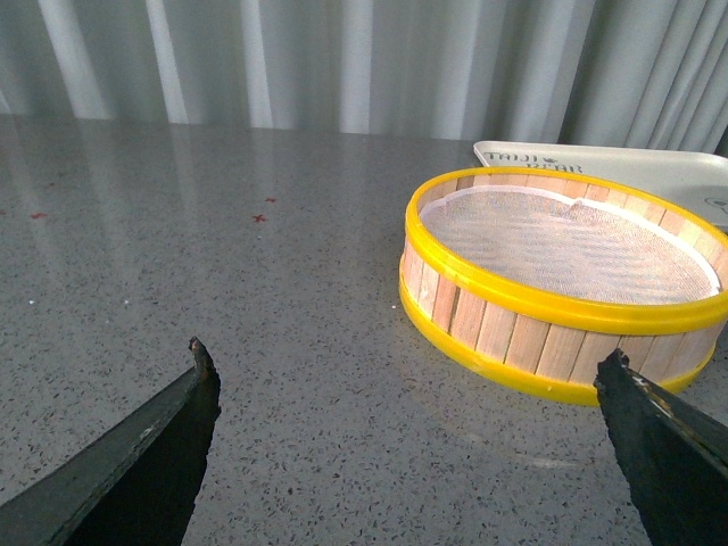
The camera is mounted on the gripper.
From the speckled grey desk located at (229, 286) to pixel (269, 522) it is 19.3 cm.
Looking at the speckled grey desk located at (229, 286) and the round wooden steamer basket located at (546, 330), the one further back is the speckled grey desk.
Measured from the camera, pixel (477, 51) is 64.9 cm away.
Looking through the camera, pixel (197, 470) is about 8.8 cm away.
Pixel (261, 520) appears at a camera distance of 19.1 cm.
Checking pixel (633, 253) against pixel (355, 361), the one with less depth is pixel (355, 361).
The range from the camera to pixel (269, 522) is 19.0 cm.
